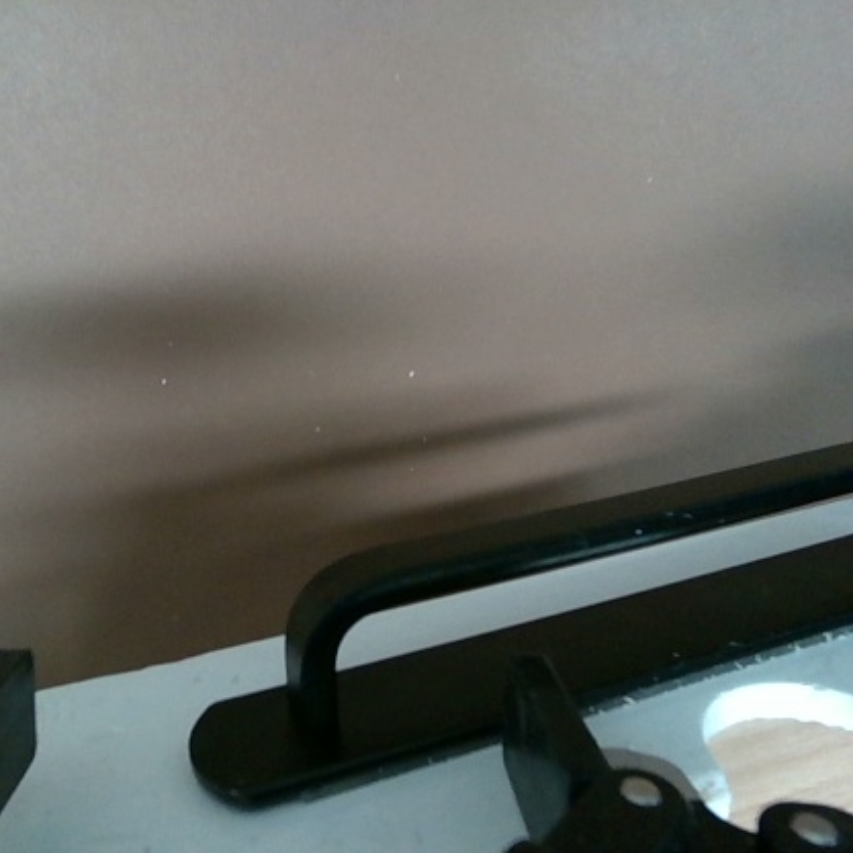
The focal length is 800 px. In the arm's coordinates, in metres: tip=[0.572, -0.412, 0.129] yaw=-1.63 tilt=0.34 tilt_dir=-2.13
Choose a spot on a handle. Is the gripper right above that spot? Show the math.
Handle: at (397, 575)
Where the gripper would land: (268, 668)
Gap right in the picture ≈ 0.028 m
Gap up in the picture ≈ 0.018 m
Picture right, in the arm's axes = (cos(yaw), sin(yaw)) = (cos(-1.63), sin(-1.63)) = (-0.059, -0.998)
Picture up, in the arm's axes = (-sin(yaw), cos(yaw)) = (0.998, -0.059)
Move = gap right × picture right + gap up × picture up = 0.028 × (-0.059, -0.998) + 0.018 × (0.998, -0.059) = (0.016, -0.029) m
New position = tip + move = (0.572, -0.412) + (0.016, -0.029) = (0.588, -0.441) m
Length of the move = √(0.016² + (-0.029)²) = 0.033 m
Lined up (within 0.02 m)? 0.033 ≥ 0.02, so no
